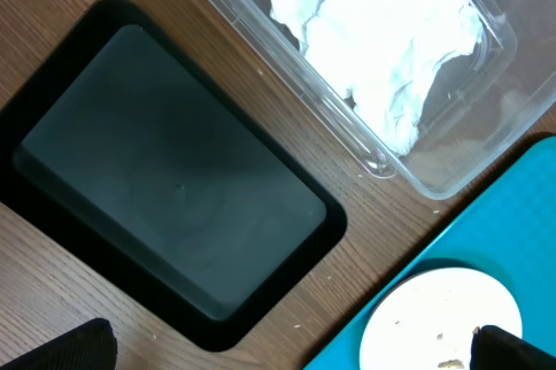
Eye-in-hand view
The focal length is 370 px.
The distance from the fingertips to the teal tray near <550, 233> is 42.9 centimeters.
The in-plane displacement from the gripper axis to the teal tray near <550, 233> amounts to 28.5 centimeters right and 13.6 centimeters down.
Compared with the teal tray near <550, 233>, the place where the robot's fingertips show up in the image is lower.
